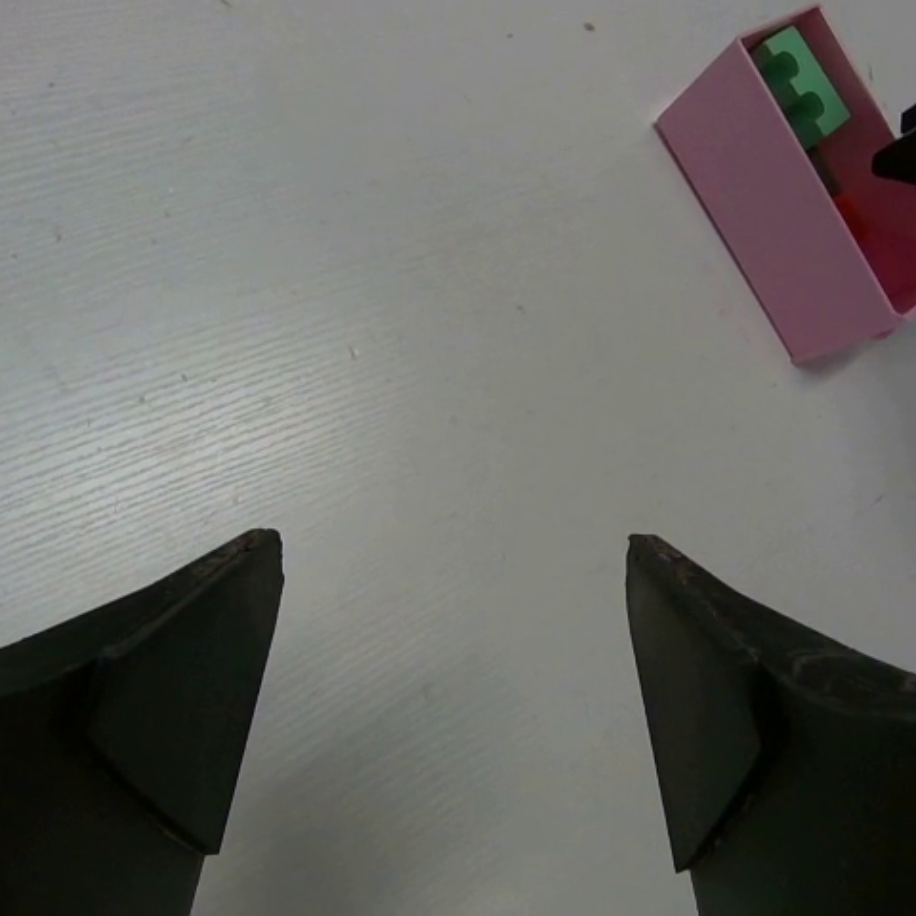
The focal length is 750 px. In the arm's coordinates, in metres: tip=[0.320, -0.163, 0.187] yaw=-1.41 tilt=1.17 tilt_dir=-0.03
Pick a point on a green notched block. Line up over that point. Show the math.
Green notched block: pixel (810, 104)
Where the gripper would land: (289, 601)
Gap right in the picture ≈ 0.246 m
Gap up in the picture ≈ 0.268 m
Picture right, in the arm's axes = (cos(yaw), sin(yaw)) = (cos(-1.41), sin(-1.41)) = (0.160, -0.987)
Picture up, in the arm's axes = (-sin(yaw), cos(yaw)) = (0.987, 0.160)
Move = gap right × picture right + gap up × picture up = 0.246 × (0.160, -0.987) + 0.268 × (0.987, 0.160) = (0.304, -0.200) m
New position = tip + move = (0.320, -0.163) + (0.304, -0.200) = (0.624, -0.363) m
Distance to move = √(0.304² + (-0.200)²) = 0.364 m
Lined up before moving (within 0.02 m)? 0.364 ≥ 0.02, so no
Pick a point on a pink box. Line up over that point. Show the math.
Pink box: pixel (831, 287)
Where the gripper would land: (289, 601)
Gap right in the picture ≈ 0.262 m
Gap up in the picture ≈ 0.169 m
Picture right, in the arm's axes = (cos(yaw), sin(yaw)) = (cos(-1.41), sin(-1.41)) = (0.160, -0.987)
Picture up, in the arm's axes = (-sin(yaw), cos(yaw)) = (0.987, 0.160)
Move = gap right × picture right + gap up × picture up = 0.262 × (0.160, -0.987) + 0.169 × (0.987, 0.160) = (0.209, -0.232) m
New position = tip + move = (0.320, -0.163) + (0.209, -0.232) = (0.529, -0.395) m
Distance to move = √(0.209² + (-0.232)²) = 0.312 m
Lined up before moving (within 0.02 m)? 0.312 ≥ 0.02, so no
